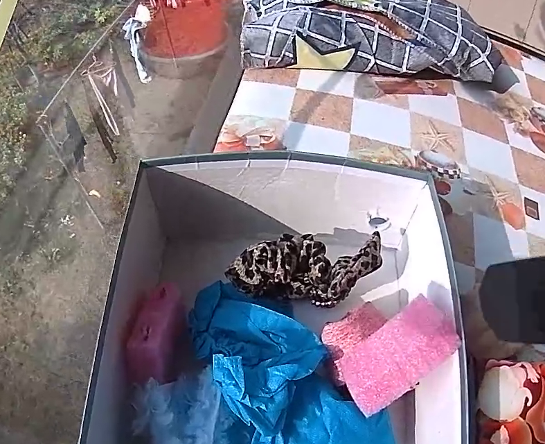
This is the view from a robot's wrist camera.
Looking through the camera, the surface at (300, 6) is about 49 centimeters away.
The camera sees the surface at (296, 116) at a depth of 46 centimeters.
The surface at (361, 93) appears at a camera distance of 49 centimeters.
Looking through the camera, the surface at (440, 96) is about 50 centimeters away.
